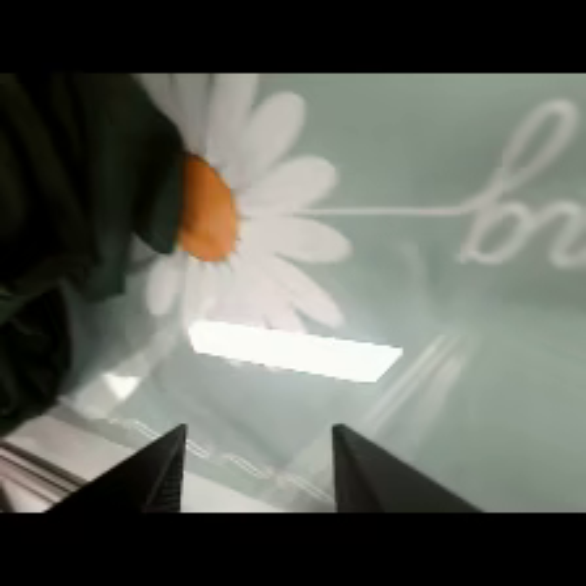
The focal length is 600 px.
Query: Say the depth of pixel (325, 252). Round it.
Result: 0.20 m
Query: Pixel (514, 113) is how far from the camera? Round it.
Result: 0.14 m
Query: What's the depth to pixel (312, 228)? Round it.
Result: 0.20 m
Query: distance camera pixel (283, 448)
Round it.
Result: 0.26 m
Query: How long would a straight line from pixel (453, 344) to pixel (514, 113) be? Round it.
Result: 0.07 m
